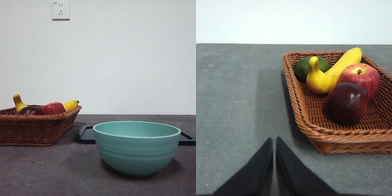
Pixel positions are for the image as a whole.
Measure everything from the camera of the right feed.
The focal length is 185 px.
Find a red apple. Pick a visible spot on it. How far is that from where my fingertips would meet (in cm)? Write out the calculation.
Where the fingertips would meet: at (276, 142), depth ≈ 12.3 cm
Red apple: at (359, 77), depth ≈ 31.4 cm
Forward = object depth − fingertip depth = 31.4 − 12.3 = 19.1 cm
Right of the fingertips ≈ 14.1 cm
Down from the fingertips ≈ -6.4 cm
Distance = √(forward² + right² + down²) = √(19.1² + 14.1² + (-6.4)²) = 24.6 cm
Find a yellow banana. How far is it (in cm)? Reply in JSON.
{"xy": [332, 72], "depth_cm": 36.6}
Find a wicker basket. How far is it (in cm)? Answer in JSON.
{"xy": [304, 119], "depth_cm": 23.0}
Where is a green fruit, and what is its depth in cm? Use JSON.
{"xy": [302, 67], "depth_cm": 40.4}
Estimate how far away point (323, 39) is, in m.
0.708
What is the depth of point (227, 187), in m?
0.071
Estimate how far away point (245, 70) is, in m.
0.504
